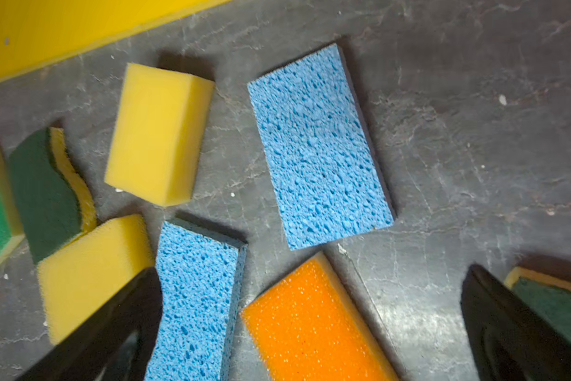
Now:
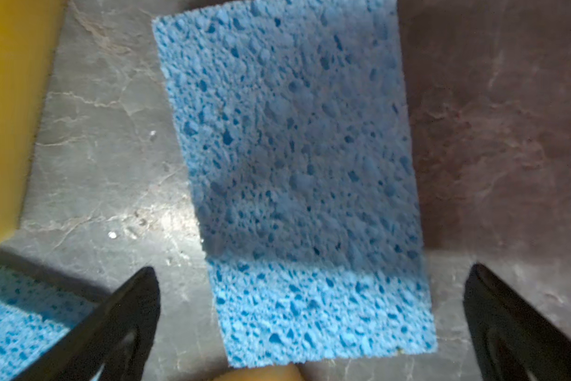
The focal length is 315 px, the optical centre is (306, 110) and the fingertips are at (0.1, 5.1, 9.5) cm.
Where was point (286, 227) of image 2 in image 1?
[308, 165]
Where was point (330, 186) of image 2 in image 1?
[325, 141]
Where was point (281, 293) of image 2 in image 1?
[310, 202]
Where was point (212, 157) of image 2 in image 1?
[273, 137]
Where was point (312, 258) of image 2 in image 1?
[322, 180]
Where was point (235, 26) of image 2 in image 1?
[278, 79]
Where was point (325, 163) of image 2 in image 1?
[321, 130]
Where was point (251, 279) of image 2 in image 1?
[295, 196]
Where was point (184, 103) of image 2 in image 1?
[261, 115]
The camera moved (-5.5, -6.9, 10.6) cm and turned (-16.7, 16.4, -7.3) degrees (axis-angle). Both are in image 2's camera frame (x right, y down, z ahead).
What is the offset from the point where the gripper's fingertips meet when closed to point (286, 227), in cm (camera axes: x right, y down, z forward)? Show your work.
Match in image 1: (308, 165)
Lens distortion: small
Without the rotation = (308, 165) rotated by (16.7, -16.4, 7.3) degrees = (214, 66)
Disparity in y = 66 - 227 = -161 px
Pixels from centre = 66 - 110 = -44 px
Depth = (focal length * move down - pixels from centre * move ahead) / disparity = (315 * (-6.9) - (-44) * 10.6) / (-161) = (-2173.5 - (-466.4)) / (-161) = -1707.1 / (-161) = 10.6 cm
Right of the camera ≈ -0.7 cm
Down from the camera ≈ 3.7 cm
Offset = (right, down, depth) - fingertips = (-0.7, 3.7, 10.6) - (0.1, 5.1, 9.5) = (-0.8, -1.4, 1.1) cm
If I closed now, would that point be between the fingertips? no
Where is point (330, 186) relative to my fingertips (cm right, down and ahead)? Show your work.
Match in image 1: (325, 141)
Lens distortion: small
Without the rotation = (325, 141) rotated by (16.7, -16.4, 7.3) degrees = (235, 44)
Disparity in y = 44 - 186 = -142 px
Pixels from centre = 44 - 110 = -66 px
Depth = (focal length * move down - pixels from centre * move ahead) / disparity = (315 * (-6.9) - (-66) * 10.6) / (-142) = (-2173.5 - (-699.6)) / (-142) = -1473.9 / (-142) = 10.4 cm
Right of the camera ≈ 0.8 cm
Down from the camera ≈ 2.3 cm
Offset = (right, down, depth) - fingertips = (0.8, 2.3, 10.4) - (0.1, 5.1, 9.5) = (0.7, -2.8, 0.9) cm
If I closed now, would that point be between the fingertips? no
